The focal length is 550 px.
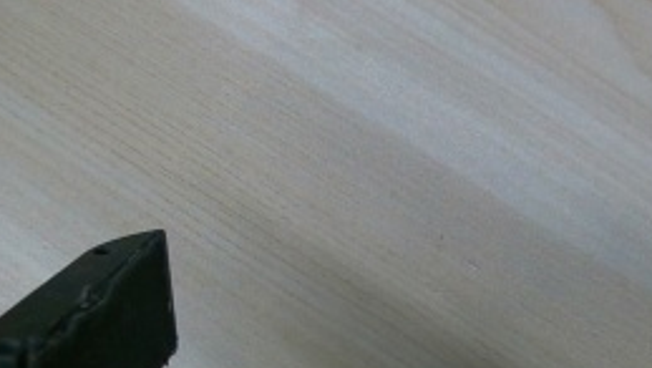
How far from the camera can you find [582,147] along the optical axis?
14.2 centimetres

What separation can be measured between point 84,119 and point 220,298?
62mm

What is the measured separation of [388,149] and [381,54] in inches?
1.10

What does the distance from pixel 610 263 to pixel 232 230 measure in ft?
0.320

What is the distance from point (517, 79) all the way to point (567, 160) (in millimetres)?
26

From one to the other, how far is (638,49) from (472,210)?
0.067 metres

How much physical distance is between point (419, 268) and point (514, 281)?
0.96 inches

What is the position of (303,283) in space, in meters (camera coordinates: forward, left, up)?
(0.139, 0.005, -0.025)

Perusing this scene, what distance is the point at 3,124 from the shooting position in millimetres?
157

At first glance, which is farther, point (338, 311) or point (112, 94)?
point (112, 94)

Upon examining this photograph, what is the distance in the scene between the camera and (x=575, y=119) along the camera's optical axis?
0.473 ft

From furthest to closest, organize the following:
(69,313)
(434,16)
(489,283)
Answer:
1. (434,16)
2. (489,283)
3. (69,313)

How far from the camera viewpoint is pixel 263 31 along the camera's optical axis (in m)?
0.158

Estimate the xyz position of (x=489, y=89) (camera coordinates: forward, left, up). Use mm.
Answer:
(148, -45, 26)

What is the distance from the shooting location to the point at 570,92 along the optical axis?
146 millimetres

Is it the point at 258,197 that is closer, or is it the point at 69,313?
the point at 69,313

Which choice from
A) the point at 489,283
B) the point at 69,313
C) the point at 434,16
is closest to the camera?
the point at 69,313

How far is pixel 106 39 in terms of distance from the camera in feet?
0.530

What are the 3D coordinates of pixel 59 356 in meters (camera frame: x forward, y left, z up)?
(0.065, 0.031, -0.020)

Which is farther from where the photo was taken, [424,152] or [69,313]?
[424,152]

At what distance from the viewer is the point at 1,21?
0.166 metres

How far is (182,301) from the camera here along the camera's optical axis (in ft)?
0.459

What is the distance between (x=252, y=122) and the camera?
0.496 feet
